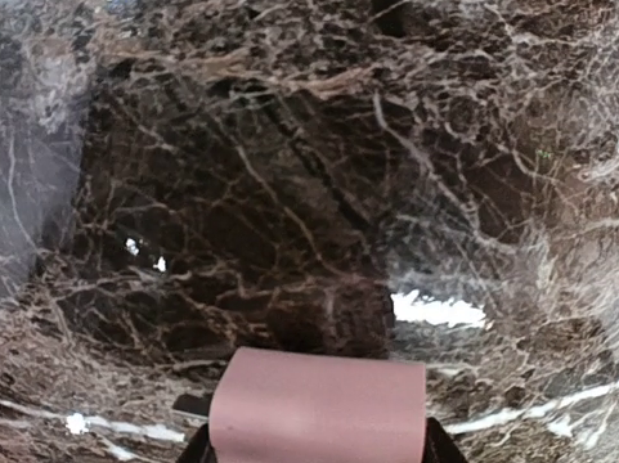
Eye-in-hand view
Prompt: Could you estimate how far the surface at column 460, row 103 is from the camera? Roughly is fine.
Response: 8 centimetres

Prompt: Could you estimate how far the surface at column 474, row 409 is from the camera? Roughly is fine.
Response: 12 centimetres

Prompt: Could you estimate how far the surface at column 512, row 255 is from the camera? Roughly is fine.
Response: 10 centimetres

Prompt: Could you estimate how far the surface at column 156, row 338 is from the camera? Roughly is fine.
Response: 10 centimetres

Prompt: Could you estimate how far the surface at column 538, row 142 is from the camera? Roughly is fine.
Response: 9 centimetres

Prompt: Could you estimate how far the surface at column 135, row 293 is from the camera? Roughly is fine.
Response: 9 centimetres

